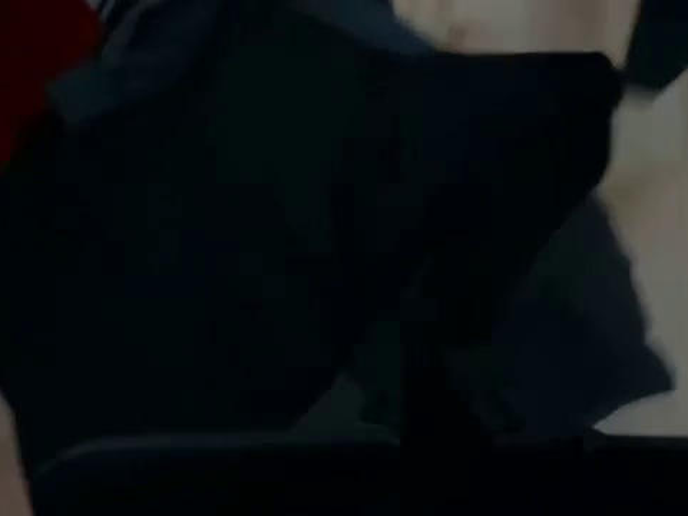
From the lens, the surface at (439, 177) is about two hundred ten millimetres away.
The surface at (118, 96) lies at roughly two hundred seventy-two millimetres from the camera.
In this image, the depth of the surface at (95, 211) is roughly two hundred fifty-one millimetres.
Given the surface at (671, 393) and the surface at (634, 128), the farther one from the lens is the surface at (634, 128).
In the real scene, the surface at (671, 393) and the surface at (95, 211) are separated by two hundred eighty-nine millimetres, point to point.
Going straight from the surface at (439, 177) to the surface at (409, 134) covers twenty-eight millimetres.
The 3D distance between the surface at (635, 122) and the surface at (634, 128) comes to four millimetres.
